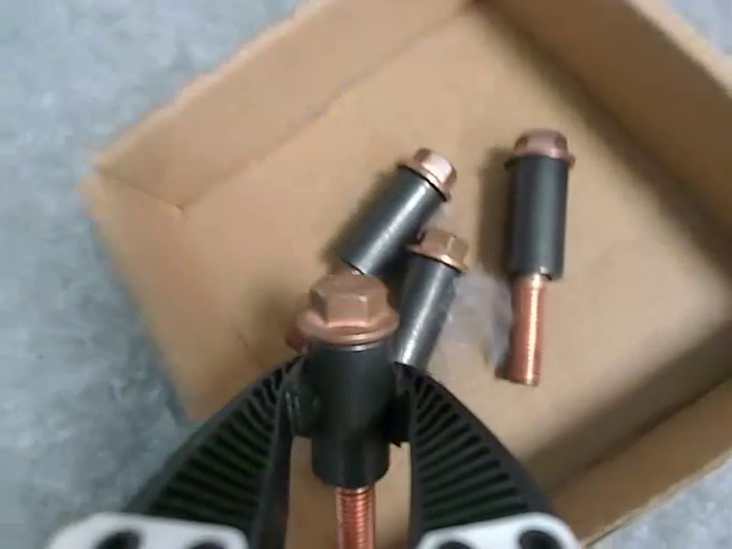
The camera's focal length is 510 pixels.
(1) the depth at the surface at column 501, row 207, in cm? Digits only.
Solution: 17.7
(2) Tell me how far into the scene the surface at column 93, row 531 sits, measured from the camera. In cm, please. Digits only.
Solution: 6.9
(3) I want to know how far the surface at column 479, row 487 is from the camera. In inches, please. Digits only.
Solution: 3.4
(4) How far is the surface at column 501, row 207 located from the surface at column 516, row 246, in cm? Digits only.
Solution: 2.2
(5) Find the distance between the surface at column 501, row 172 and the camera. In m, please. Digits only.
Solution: 0.180
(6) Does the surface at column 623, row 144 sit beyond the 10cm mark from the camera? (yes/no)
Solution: yes
